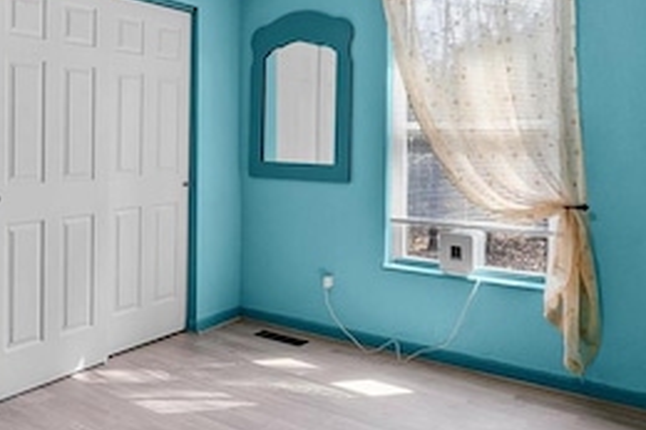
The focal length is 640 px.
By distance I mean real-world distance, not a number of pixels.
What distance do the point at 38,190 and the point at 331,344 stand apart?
6.60ft

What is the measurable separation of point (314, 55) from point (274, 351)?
184cm

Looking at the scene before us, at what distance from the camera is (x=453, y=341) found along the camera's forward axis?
3.81 metres

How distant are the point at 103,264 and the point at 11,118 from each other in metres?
1.01

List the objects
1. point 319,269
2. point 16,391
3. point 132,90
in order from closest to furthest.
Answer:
point 16,391 → point 132,90 → point 319,269

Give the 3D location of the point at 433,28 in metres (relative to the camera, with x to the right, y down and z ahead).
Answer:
(0.57, -1.04, 3.60)

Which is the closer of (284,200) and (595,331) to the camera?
(595,331)

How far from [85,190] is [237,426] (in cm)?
144

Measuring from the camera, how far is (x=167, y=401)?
10.0ft

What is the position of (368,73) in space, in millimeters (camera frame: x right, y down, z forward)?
(244, -872, 3903)

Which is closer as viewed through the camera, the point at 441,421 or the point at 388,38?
the point at 441,421

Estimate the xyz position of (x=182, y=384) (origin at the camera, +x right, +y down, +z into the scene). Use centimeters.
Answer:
(-74, 85, 327)

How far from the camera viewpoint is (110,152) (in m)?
3.41

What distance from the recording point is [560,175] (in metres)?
3.40

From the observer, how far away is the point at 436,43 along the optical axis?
142 inches

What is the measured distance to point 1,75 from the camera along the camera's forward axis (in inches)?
107

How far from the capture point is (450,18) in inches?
139

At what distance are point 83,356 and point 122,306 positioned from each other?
38 centimetres

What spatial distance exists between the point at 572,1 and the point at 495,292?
1.52 meters

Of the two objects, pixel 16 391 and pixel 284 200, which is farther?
pixel 284 200

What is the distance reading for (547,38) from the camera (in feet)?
11.1

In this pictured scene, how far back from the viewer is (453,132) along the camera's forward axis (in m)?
3.60

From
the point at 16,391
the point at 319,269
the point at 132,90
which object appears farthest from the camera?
the point at 319,269
